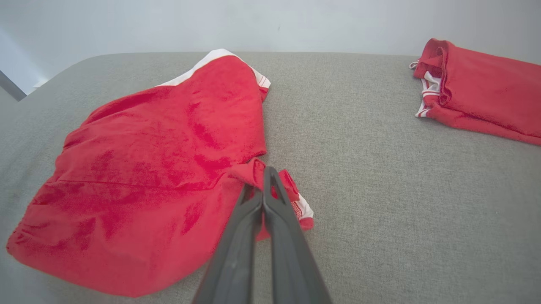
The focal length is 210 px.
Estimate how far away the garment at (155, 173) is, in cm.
21.6
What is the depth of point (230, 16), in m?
0.532
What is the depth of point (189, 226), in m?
0.176
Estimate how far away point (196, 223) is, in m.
0.174
